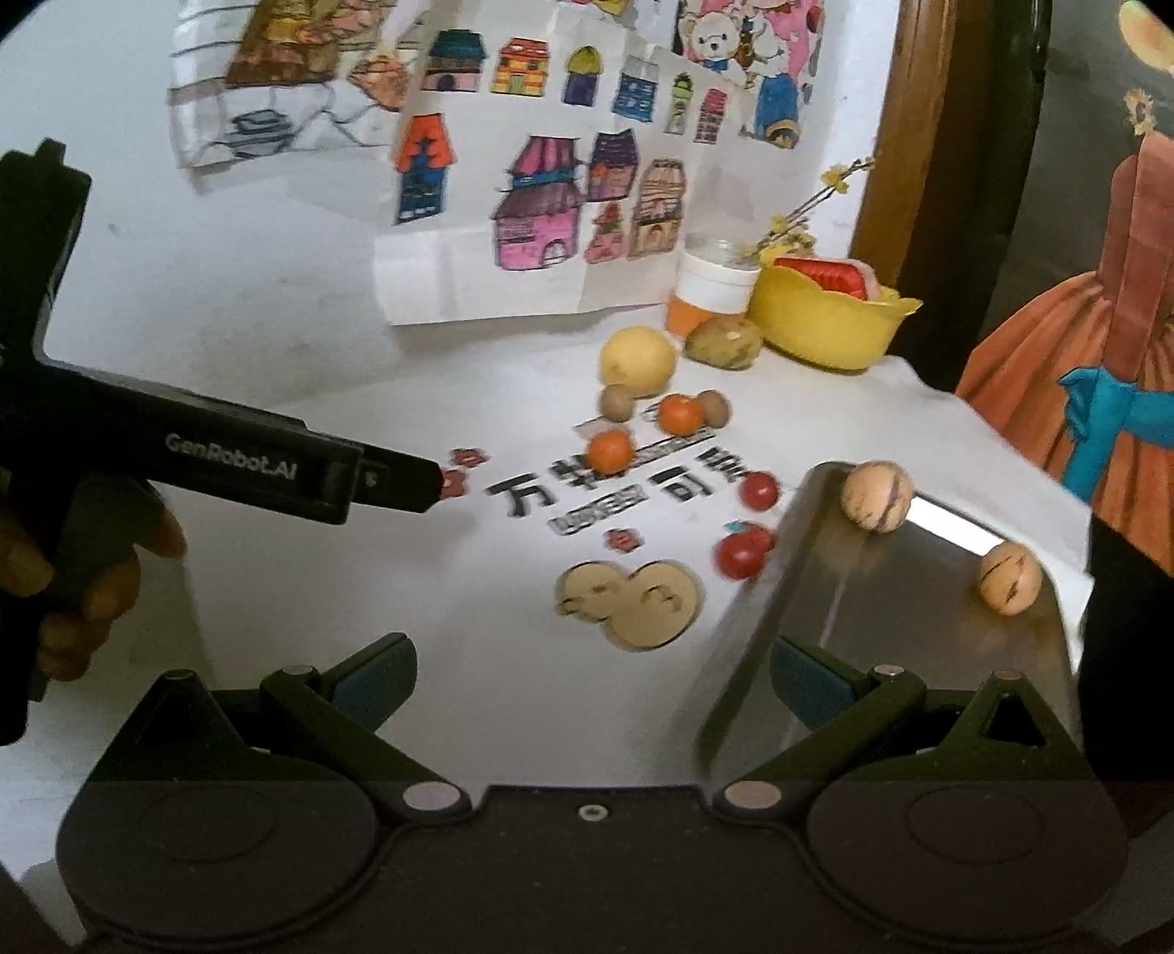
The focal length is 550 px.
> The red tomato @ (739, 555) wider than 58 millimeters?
No
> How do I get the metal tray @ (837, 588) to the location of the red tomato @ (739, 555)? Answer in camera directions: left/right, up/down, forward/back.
Left by 59 millimeters, up by 20 millimeters, back by 5 millimeters
